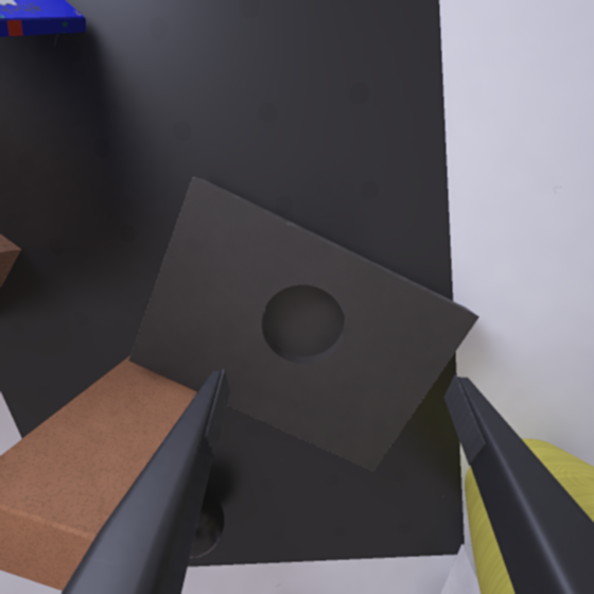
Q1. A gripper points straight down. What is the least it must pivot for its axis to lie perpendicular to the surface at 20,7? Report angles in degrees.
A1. 58

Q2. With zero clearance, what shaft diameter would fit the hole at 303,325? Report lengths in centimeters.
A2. 4

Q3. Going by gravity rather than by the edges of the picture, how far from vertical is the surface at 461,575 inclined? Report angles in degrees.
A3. 0

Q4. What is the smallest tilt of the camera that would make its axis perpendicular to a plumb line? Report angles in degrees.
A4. 74

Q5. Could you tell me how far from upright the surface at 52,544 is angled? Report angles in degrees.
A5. 90

